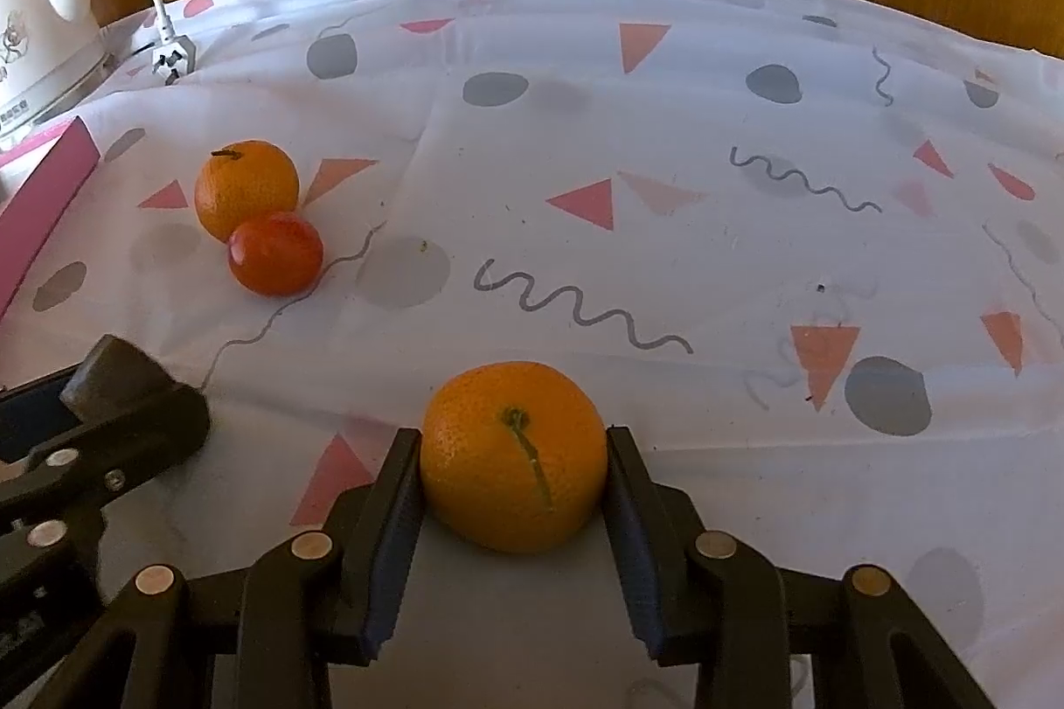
Query: I'd like to know the width of the orange at column 511, row 437. (Unit: mm)
Result: 37 mm
Query: The small red tomato at column 272, row 252 or the orange at column 511, row 437: which one is nearer the camera?
Result: The orange
